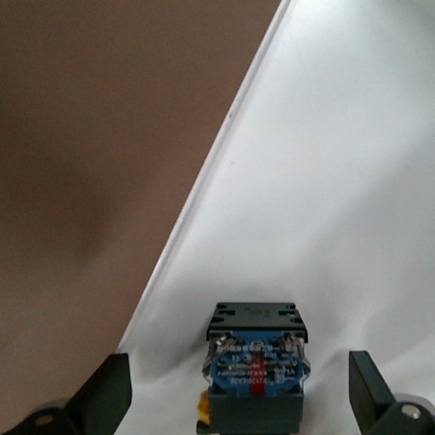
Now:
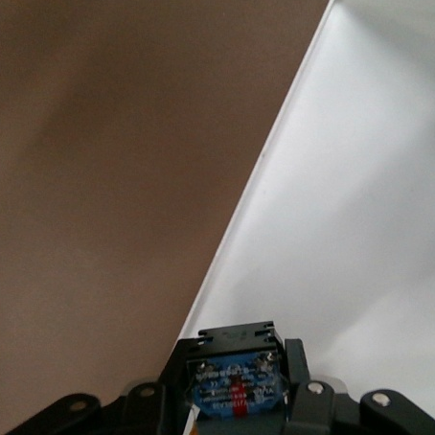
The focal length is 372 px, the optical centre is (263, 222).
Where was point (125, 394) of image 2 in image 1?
on the gripper
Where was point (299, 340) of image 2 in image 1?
on the gripper
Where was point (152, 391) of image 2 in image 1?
on the gripper
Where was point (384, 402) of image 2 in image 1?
on the gripper
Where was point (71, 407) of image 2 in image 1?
on the gripper
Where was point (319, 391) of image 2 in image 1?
on the gripper
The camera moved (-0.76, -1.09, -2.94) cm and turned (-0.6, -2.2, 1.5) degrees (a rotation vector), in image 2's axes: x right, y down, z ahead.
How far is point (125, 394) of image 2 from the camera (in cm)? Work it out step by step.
Match in image 1: it moves with the camera, so can't triangulate
Estimated depth ≈ 11.7 cm
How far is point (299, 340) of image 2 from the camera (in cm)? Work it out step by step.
Match in image 1: it moves with the camera, so can't triangulate
Estimated depth ≈ 15.2 cm
